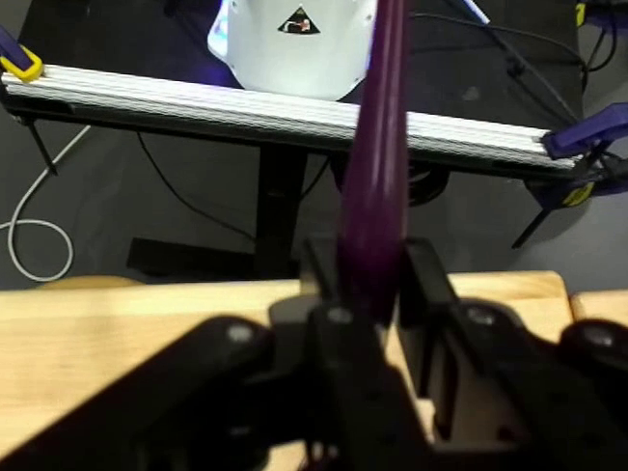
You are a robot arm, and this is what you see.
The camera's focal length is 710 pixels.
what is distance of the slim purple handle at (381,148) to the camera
The camera is 6.0in from the slim purple handle at (381,148).
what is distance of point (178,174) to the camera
The camera is 59.2in from point (178,174).
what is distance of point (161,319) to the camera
The camera is 16.9in from point (161,319).
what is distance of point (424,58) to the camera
The camera is 29.1in from point (424,58).
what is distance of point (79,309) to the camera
The camera is 16.8in from point (79,309).
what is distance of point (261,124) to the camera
The camera is 26.9in from point (261,124).
